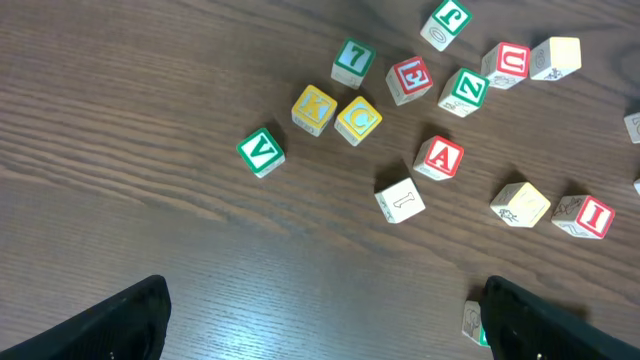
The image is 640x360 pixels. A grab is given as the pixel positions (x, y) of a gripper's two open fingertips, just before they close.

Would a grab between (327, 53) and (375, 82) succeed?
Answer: Yes

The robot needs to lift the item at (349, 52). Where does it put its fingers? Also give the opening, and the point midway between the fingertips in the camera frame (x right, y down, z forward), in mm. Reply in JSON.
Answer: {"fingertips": [[327, 56], [375, 81]], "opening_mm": 52, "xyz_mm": [28, -107, 311]}

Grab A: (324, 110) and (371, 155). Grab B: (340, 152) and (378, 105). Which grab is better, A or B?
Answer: B

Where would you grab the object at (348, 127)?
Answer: [[347, 98], [355, 153]]

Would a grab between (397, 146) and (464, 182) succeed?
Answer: Yes

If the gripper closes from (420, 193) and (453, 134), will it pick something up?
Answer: Yes

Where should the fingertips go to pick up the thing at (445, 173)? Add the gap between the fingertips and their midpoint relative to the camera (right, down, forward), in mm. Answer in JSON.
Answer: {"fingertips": [[408, 147], [457, 174]], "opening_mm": 53, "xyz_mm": [104, -19, 307]}

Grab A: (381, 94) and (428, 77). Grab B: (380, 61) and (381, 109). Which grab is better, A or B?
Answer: A

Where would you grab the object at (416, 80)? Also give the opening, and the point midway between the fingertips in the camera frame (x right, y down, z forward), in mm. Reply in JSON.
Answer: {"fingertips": [[411, 123], [414, 50]], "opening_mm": 74, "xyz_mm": [88, -91, 314]}

